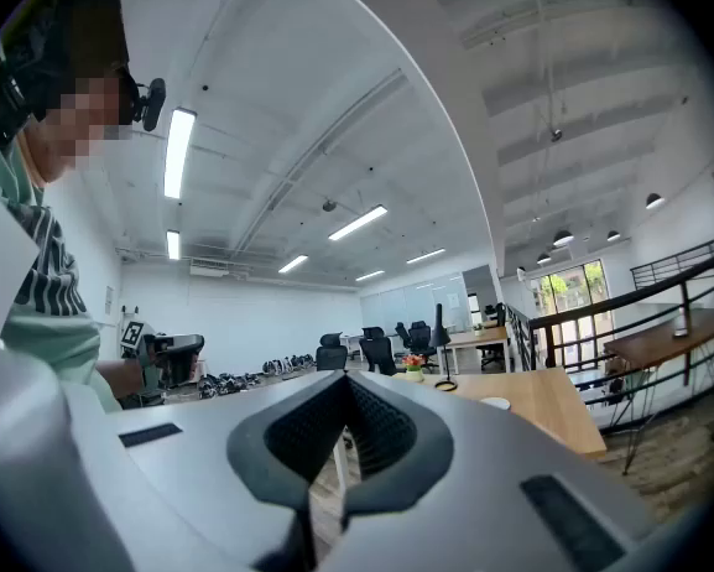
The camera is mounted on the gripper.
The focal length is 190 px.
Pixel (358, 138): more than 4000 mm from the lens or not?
No.
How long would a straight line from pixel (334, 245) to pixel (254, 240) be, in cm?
235
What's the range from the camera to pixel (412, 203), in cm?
408
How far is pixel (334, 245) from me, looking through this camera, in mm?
5647
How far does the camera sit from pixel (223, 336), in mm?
4298
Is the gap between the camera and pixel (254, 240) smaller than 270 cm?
No.
